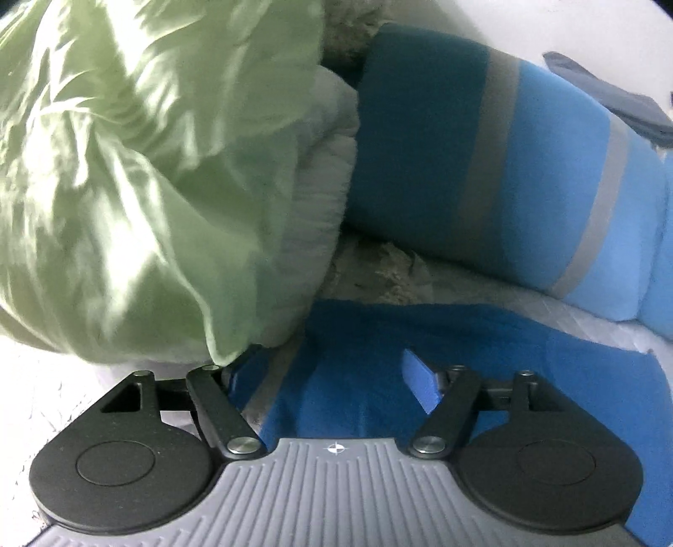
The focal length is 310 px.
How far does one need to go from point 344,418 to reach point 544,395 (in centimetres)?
17.7

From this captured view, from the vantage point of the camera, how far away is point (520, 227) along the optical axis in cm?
35.8

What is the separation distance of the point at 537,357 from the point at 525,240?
17.4 cm

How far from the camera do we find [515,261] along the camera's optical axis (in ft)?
1.28

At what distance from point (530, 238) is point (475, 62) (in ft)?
0.80

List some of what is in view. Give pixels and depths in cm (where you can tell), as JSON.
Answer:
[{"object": "quilted bed cover", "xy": [589, 324], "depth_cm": 36.9}, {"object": "green quilt", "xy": [126, 168]}, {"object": "blue garment", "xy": [379, 349], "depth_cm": 26.9}]

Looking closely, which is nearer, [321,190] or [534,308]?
[321,190]

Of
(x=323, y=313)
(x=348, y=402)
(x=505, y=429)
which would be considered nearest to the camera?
(x=505, y=429)

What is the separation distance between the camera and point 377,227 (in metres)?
0.41

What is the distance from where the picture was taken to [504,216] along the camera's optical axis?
35.6cm

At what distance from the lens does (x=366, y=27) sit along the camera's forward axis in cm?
30.9

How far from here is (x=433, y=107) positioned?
1.042ft

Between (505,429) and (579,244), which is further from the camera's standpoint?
(579,244)

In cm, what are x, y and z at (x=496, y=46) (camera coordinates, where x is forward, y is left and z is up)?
(46.4, -35.0, 51.3)

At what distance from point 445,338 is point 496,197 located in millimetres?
201

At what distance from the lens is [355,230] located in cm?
42.8

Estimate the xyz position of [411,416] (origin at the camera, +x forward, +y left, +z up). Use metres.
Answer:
(0.229, -0.060, -0.109)

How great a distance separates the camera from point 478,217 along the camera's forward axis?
14.43 inches
